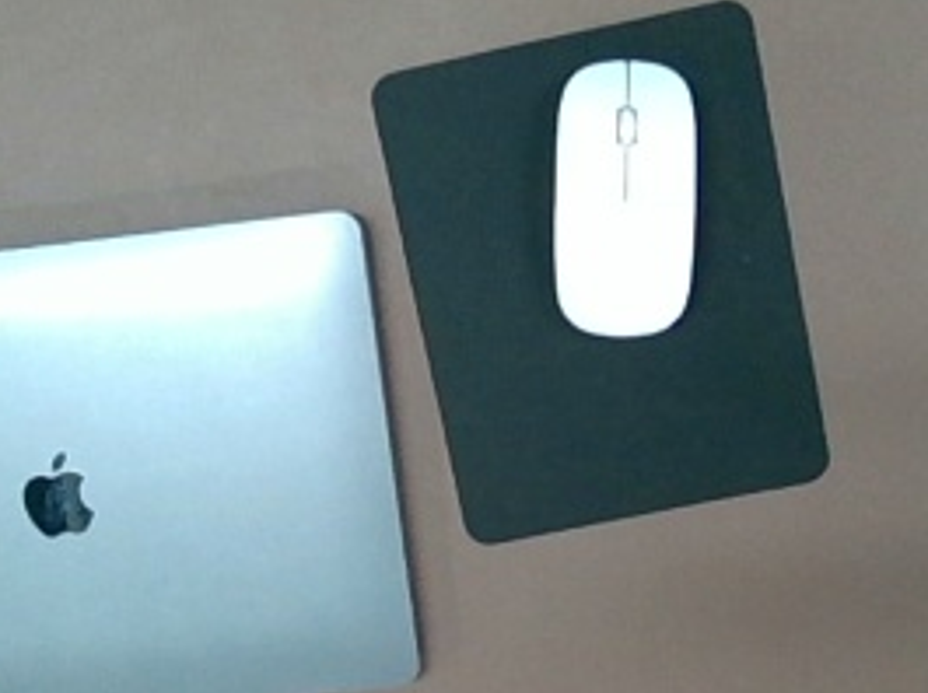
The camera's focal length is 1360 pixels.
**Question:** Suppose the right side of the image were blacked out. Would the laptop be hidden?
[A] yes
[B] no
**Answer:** [B] no

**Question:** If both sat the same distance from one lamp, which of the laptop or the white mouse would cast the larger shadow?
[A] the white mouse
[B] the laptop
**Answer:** [B] the laptop

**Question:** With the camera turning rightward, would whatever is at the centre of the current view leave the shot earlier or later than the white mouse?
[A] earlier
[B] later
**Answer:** [A] earlier

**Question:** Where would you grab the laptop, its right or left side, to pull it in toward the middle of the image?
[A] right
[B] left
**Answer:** [A] right

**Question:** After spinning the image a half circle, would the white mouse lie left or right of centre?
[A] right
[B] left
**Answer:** [B] left

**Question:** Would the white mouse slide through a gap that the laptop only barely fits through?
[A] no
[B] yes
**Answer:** [B] yes

